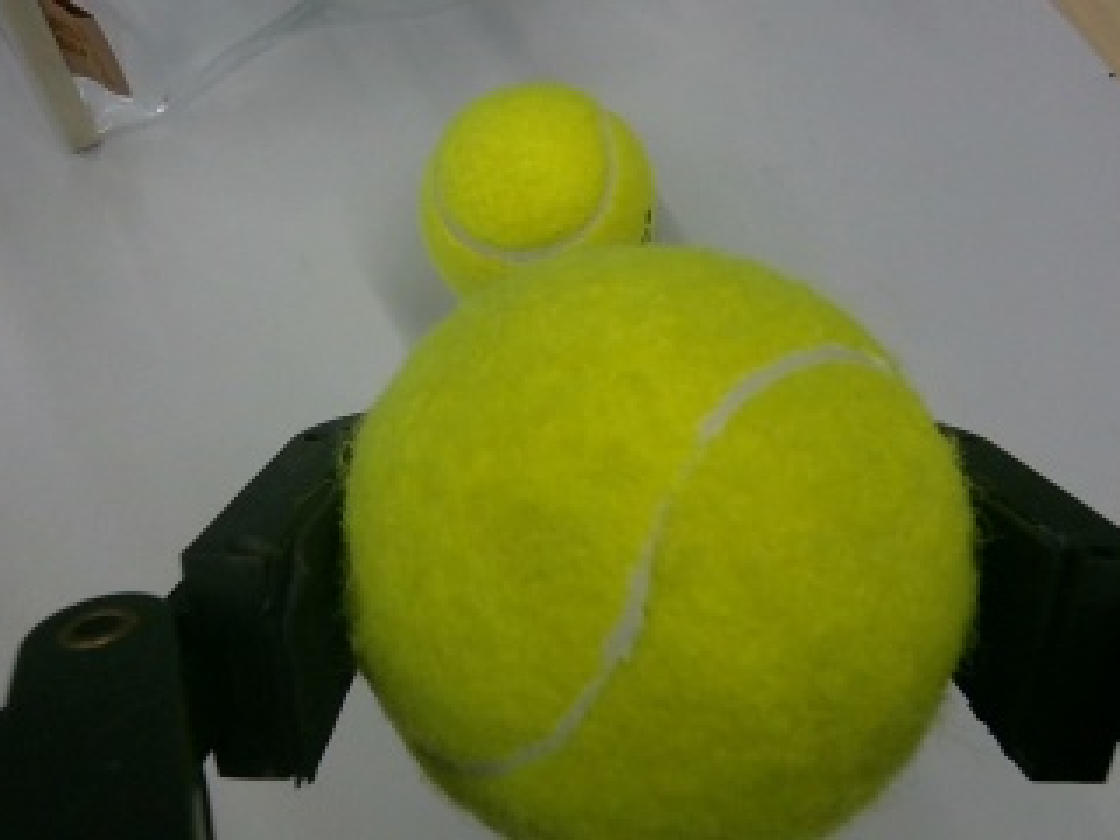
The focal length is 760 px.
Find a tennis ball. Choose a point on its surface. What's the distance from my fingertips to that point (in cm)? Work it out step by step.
Where the fingertips would meet: at (628, 477), depth ≈ 11.2 cm
Tennis ball: at (659, 586), depth ≈ 6.2 cm
Ahead = object depth − fingertip depth = 6.2 − 11.2 = -5.0 cm
Right of the fingertips ≈ -0.2 cm
Down from the fingertips ≈ 0.5 cm
Straight-line distance = √(ahead² + right² + down²) = √((-5.0)² + (-0.2)² + 0.5²) = 5.0 cm
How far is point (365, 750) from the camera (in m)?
0.21
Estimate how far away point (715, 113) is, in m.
0.27
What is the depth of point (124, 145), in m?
0.25
